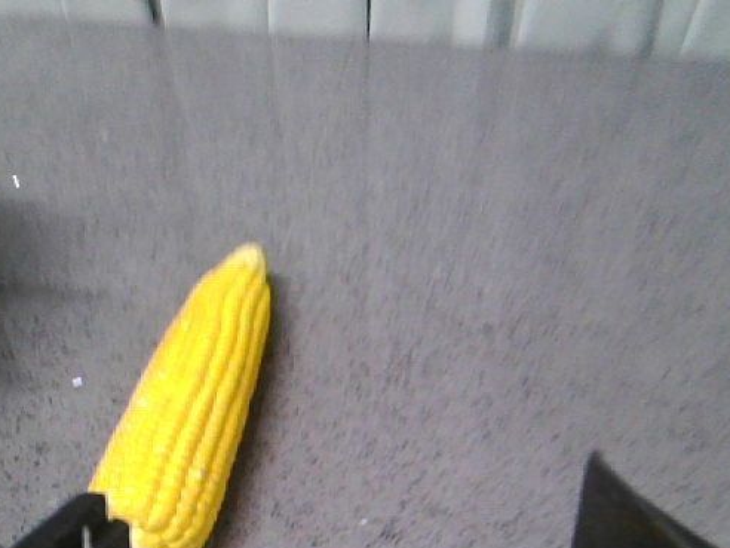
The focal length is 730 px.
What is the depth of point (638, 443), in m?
0.339
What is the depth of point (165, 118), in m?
0.546
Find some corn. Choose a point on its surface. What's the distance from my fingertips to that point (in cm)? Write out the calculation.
Where the fingertips would meet: pixel (352, 540), depth ≈ 11.7 cm
Corn: pixel (162, 474), depth ≈ 27.8 cm
Ahead = object depth − fingertip depth = 27.8 − 11.7 = 16.1 cm
Right of the fingertips ≈ -6.8 cm
Down from the fingertips ≈ 1.9 cm
Total distance = √(ahead² + right² + down²) = √(16.1² + (-6.8)² + 1.9²) = 17.6 cm
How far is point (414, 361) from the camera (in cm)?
37.5
